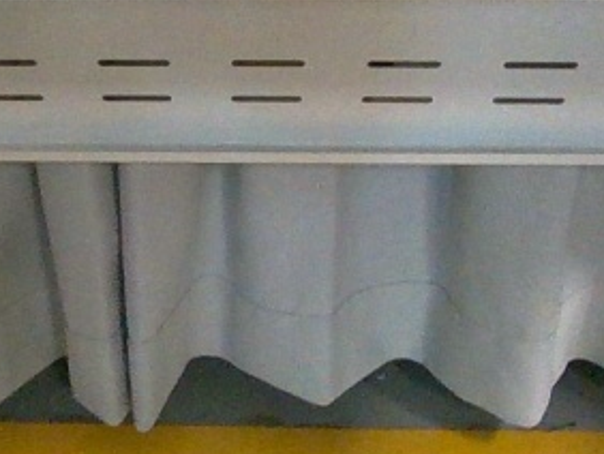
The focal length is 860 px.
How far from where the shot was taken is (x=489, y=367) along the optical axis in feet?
2.51

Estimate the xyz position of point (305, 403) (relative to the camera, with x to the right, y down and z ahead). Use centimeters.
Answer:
(0.1, 16.5, 82.3)

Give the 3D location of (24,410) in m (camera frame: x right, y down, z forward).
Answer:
(-0.267, 0.177, 0.805)

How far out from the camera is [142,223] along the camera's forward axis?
0.67m

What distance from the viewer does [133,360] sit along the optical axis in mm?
734

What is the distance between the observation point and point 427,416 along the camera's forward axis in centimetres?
82.7

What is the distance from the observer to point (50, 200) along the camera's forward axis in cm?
66.2

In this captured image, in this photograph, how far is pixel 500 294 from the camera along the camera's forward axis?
808 mm

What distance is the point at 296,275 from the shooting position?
2.277 ft

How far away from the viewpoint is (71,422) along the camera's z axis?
805mm

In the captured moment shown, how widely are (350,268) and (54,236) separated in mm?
273

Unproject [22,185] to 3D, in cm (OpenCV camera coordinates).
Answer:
(-23.1, -3.4, 68.3)

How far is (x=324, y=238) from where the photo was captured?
0.69 metres
